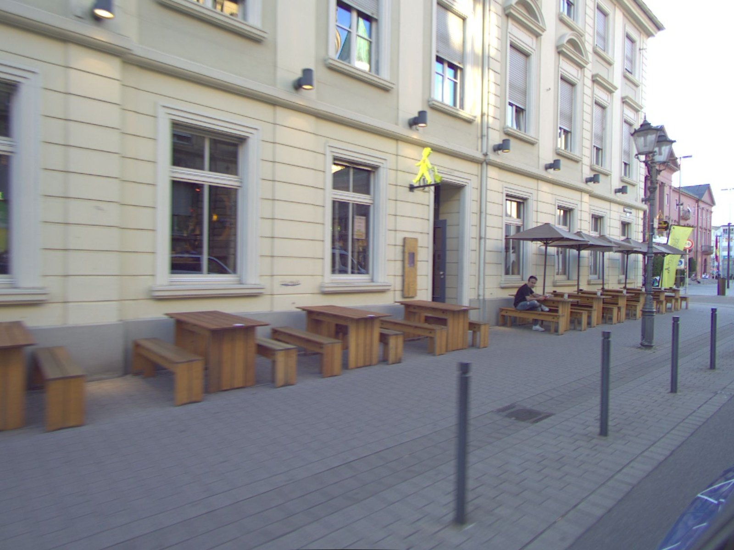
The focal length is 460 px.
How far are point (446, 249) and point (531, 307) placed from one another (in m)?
2.81

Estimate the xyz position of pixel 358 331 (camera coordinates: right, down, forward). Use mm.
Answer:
(-129, 789, 6663)

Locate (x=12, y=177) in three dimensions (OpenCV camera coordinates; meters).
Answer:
(-3.99, -1.06, 4.94)

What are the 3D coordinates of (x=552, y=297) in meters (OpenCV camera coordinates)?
(4.45, 0.53, 11.17)

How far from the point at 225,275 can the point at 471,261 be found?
20.8ft

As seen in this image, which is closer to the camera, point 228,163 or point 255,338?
point 255,338

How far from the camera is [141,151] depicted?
19.5 ft

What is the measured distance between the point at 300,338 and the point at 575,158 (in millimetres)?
11988

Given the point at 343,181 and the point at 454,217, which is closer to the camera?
the point at 343,181

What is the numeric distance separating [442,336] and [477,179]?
491 cm

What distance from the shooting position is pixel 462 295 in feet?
36.6

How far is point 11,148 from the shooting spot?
499 centimetres

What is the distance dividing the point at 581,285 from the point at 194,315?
1299 cm

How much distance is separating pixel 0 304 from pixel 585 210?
1549 centimetres

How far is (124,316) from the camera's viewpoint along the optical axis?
19.1 feet

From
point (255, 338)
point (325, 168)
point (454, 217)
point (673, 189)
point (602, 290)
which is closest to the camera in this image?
point (255, 338)

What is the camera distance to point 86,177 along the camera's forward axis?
5360 mm

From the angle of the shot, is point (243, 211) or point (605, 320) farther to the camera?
point (605, 320)

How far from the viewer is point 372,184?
914 cm

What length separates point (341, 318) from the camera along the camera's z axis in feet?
22.5

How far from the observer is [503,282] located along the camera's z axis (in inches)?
471

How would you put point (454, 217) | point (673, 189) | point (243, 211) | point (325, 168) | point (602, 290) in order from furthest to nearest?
1. point (673, 189)
2. point (602, 290)
3. point (454, 217)
4. point (325, 168)
5. point (243, 211)

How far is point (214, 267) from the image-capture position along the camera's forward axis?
8396mm
